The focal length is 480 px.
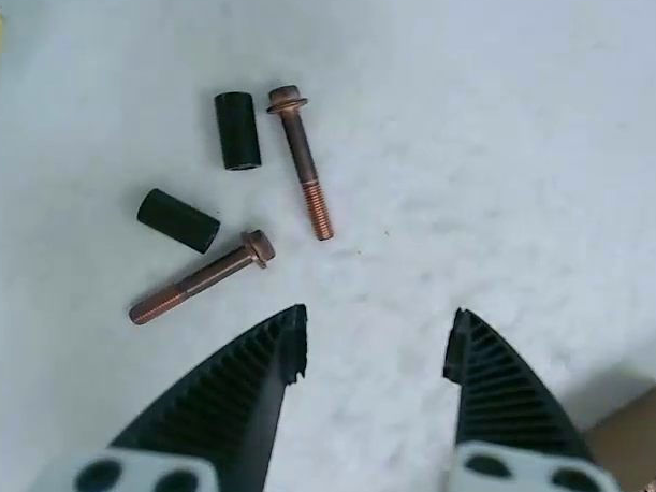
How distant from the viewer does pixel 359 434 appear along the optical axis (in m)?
0.251

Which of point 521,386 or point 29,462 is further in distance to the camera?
point 29,462

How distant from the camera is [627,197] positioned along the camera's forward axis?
0.255 metres

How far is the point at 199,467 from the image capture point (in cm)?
7.4

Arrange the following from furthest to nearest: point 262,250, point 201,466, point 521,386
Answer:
point 262,250 → point 521,386 → point 201,466

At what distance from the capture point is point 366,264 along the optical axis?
243mm

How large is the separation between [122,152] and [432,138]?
0.485ft

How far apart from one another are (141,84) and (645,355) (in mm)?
294

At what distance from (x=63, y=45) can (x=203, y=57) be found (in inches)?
2.42

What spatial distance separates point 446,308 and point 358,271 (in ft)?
0.165

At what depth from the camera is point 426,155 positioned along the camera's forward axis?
24.1 centimetres

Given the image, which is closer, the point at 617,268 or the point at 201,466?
the point at 201,466

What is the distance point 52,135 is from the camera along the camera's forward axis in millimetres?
223

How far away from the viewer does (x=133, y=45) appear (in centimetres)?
22.3

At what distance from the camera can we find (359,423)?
250 mm

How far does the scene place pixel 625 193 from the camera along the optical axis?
254mm

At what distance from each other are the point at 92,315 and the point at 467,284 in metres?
0.184

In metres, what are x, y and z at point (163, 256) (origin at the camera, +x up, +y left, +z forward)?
(-0.005, 0.078, 0.233)

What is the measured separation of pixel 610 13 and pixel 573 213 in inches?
4.17

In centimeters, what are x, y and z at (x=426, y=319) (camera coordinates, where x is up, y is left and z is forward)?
(-3.8, -5.1, 24.9)

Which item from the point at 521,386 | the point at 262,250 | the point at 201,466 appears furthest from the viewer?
the point at 262,250

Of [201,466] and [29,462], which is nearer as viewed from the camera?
[201,466]

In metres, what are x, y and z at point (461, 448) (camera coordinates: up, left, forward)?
(-0.032, -0.021, 0.077)
